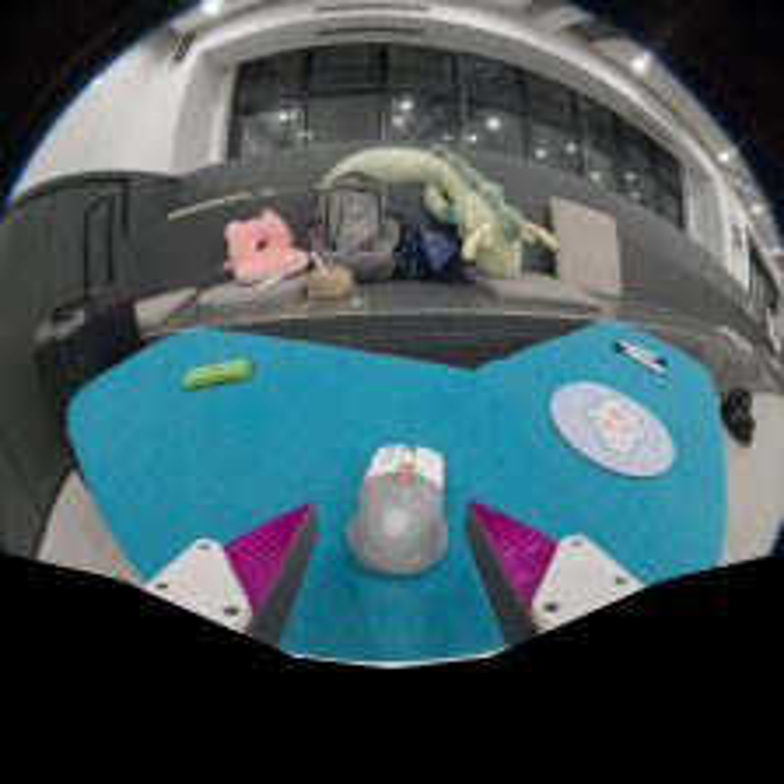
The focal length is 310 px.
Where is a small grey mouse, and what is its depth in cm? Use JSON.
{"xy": [397, 526], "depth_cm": 18.3}
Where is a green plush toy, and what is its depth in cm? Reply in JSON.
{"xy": [495, 232], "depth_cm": 90.0}
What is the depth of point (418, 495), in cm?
20.4
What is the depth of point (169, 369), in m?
0.462
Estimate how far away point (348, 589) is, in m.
0.171
